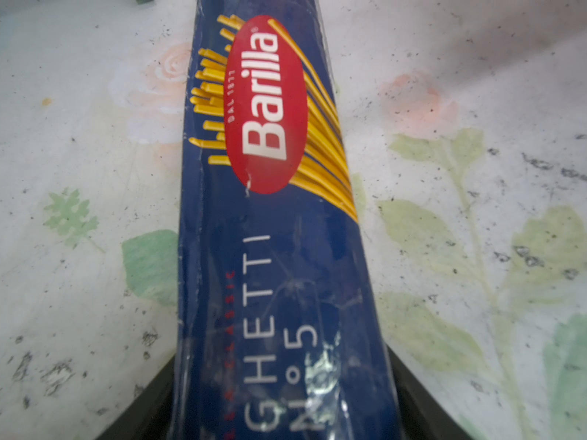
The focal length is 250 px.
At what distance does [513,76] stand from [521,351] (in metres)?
0.150

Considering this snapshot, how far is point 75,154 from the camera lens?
13.6 centimetres

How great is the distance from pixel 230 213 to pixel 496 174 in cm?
13.9

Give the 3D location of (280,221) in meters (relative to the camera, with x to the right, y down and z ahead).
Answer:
(-0.004, 0.000, 0.077)

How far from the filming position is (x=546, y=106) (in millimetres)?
148

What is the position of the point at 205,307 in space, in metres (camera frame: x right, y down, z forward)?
(-0.025, 0.023, 0.070)

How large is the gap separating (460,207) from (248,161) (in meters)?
0.108

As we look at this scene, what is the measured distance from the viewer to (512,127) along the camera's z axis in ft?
0.470

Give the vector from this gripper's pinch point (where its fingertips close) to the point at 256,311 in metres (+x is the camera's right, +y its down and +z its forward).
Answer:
(-0.006, -0.025, -0.028)

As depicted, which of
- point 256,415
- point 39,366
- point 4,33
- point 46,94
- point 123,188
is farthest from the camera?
point 4,33

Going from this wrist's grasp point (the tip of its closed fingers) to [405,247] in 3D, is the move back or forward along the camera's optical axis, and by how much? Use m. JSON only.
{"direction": "forward", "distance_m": 0.023}

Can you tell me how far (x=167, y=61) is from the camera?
0.162 metres

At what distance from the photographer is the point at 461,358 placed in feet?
0.340

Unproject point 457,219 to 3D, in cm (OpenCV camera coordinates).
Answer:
(8.0, -0.1, 12.4)

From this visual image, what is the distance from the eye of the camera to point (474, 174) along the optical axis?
13.3 centimetres

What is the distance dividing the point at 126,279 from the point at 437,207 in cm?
15.3

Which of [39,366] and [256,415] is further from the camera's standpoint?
[39,366]

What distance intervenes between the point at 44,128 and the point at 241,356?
0.179m

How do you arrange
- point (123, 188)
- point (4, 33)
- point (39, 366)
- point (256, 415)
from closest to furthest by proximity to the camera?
1. point (256, 415)
2. point (39, 366)
3. point (123, 188)
4. point (4, 33)

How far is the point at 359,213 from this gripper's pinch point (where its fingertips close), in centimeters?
6.9

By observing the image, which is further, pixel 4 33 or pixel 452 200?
pixel 4 33

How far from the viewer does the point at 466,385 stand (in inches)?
3.96

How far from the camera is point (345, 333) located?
68mm

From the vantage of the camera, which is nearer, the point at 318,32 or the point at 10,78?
the point at 318,32

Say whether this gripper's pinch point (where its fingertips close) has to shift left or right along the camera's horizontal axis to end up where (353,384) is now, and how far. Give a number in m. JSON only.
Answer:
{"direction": "right", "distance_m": 0.019}

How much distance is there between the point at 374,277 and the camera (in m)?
0.114

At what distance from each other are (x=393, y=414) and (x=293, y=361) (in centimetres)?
2.9
